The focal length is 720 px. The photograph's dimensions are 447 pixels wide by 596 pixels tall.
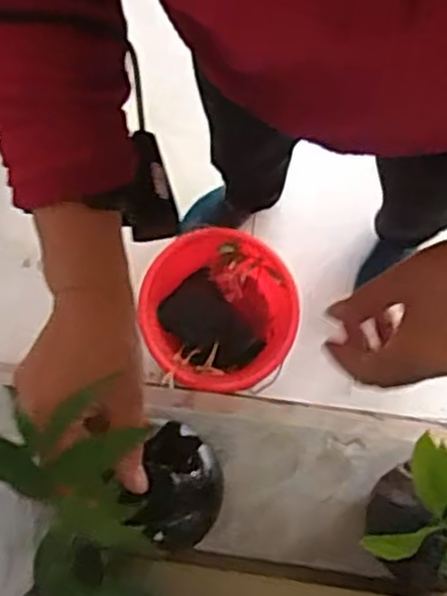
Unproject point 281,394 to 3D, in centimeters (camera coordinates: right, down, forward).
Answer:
(10.4, 17.6, 131.0)

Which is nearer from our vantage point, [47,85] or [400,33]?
[400,33]

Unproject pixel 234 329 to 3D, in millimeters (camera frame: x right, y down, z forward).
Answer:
(21, 60, 1349)

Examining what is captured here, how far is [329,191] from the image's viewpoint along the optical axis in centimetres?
135.5

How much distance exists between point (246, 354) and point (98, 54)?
3.055 ft

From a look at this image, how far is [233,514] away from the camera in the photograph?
55.3 cm

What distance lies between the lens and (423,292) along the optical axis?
17.02 inches

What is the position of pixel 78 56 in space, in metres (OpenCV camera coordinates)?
(-0.089, -0.147, 0.442)

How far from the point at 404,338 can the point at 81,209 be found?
0.694ft

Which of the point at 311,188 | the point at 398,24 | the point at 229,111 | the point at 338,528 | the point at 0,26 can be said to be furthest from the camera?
the point at 311,188

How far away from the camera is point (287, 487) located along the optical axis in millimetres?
557

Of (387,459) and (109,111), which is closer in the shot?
(109,111)

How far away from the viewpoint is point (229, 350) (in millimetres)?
1340

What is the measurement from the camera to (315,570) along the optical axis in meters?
0.539

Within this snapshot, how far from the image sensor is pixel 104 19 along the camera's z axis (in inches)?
17.76

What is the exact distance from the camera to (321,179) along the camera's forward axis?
4.432 ft

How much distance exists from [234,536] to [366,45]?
0.380m

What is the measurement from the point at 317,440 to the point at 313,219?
2.789 feet

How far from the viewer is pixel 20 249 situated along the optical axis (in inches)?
54.68

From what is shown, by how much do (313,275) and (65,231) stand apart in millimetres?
972

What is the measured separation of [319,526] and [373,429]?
0.279 ft

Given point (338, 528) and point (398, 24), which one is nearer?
point (398, 24)

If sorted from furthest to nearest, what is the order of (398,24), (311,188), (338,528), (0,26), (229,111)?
1. (311,188)
2. (229,111)
3. (338,528)
4. (0,26)
5. (398,24)
